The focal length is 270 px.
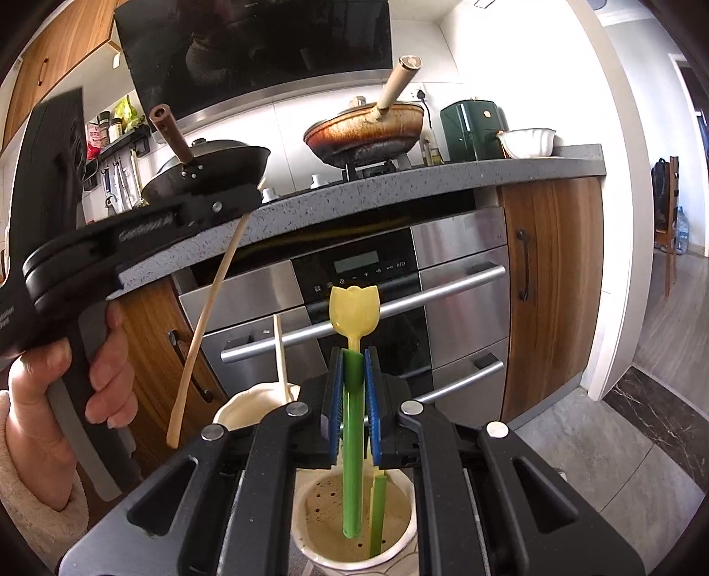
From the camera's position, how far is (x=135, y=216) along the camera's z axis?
0.07m

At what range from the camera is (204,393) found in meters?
0.41

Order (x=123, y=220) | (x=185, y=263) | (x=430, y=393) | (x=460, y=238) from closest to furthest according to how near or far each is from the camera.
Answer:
(x=123, y=220) < (x=185, y=263) < (x=460, y=238) < (x=430, y=393)

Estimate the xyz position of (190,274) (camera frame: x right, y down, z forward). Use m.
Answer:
(-0.268, -0.027, 0.400)

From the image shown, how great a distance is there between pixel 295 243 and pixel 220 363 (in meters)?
0.24

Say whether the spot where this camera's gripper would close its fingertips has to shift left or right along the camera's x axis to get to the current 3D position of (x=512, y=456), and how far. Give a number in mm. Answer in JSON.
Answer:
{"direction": "right", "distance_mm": 41}

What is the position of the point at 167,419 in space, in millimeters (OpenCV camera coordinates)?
(-388, 273, 432)

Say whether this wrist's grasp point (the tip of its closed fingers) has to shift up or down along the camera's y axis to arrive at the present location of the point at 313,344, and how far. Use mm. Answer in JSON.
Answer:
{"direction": "down", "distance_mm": 52}

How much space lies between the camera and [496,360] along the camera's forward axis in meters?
0.50

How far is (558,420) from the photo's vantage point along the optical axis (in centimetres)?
63.5

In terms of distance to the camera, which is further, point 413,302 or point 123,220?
point 413,302

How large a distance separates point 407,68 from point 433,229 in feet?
0.86

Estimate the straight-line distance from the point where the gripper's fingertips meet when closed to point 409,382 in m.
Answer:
0.42

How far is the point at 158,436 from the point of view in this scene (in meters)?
0.44

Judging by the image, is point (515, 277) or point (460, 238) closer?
point (460, 238)

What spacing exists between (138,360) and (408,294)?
0.52 m

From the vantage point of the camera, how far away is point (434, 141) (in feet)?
2.43

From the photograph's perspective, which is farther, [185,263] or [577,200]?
[577,200]

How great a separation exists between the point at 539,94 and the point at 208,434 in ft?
3.33

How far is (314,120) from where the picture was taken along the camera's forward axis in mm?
817

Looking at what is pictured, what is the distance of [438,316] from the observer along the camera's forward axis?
0.47 m

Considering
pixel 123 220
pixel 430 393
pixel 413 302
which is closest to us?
pixel 123 220

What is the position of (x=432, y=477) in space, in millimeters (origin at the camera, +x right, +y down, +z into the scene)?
(18, 42, 49)

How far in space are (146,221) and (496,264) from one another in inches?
20.37

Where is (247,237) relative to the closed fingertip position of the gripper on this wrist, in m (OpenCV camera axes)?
(-0.140, -0.109, 0.217)

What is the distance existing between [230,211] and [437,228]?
1.153ft

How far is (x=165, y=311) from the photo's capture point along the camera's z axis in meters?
0.38
